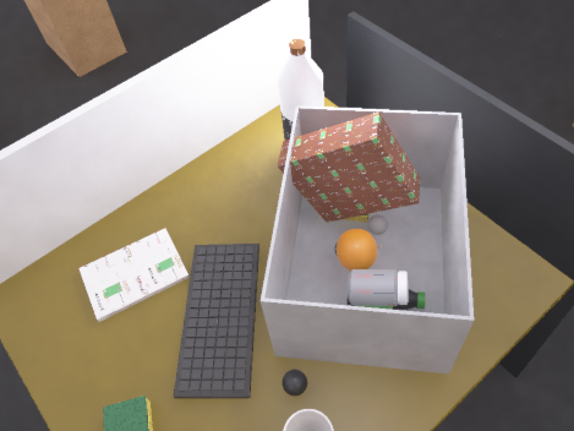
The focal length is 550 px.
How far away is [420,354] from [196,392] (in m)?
0.379

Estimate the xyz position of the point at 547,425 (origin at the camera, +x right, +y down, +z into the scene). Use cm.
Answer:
(78.0, 62.8, 164.1)

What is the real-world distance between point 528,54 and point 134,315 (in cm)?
230.1

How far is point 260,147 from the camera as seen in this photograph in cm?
126.2

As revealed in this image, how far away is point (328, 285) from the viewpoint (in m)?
1.044

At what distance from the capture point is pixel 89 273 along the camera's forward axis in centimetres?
109.3

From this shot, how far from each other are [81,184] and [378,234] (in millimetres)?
594

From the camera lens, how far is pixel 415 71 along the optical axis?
1251mm

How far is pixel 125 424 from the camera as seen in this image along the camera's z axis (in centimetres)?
90.2

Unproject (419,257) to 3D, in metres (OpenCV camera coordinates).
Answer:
(0.257, 0.082, 1.062)

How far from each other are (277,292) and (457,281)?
29.2cm

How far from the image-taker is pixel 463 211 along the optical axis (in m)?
0.862

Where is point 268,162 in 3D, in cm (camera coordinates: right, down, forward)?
(-4.1, -12.0, 123.5)

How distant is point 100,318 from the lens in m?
1.039

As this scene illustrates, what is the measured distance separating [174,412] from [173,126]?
1.843 ft

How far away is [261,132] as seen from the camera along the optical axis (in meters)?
1.288

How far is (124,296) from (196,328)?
16.3 centimetres

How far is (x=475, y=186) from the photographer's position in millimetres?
1324
